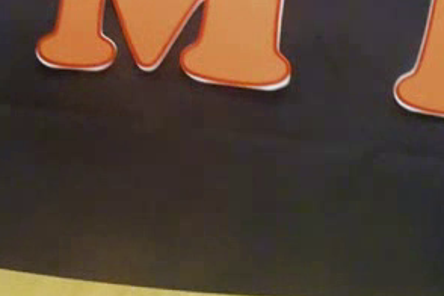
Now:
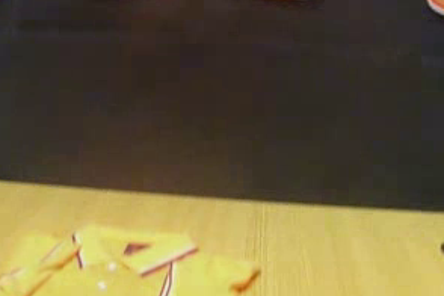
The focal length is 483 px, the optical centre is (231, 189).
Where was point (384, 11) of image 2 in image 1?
[349, 106]
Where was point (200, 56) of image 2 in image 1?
[153, 143]
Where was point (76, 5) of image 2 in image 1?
[25, 79]
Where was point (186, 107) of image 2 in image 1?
[135, 196]
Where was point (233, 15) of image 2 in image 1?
[192, 104]
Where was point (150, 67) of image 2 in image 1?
[99, 151]
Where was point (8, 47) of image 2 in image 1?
out of view
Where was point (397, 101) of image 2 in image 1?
[354, 196]
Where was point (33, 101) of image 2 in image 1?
out of view
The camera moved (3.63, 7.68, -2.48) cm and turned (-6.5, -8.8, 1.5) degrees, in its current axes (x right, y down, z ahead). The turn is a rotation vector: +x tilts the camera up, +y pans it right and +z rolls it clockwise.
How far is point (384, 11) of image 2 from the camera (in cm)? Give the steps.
In image 1: (349, 106)
Lens distortion: too large to triangulate
Estimated depth ≈ 61.7 cm
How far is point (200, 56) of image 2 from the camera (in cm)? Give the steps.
In image 1: (153, 143)
Lens distortion: too large to triangulate
Estimated depth ≈ 69.2 cm
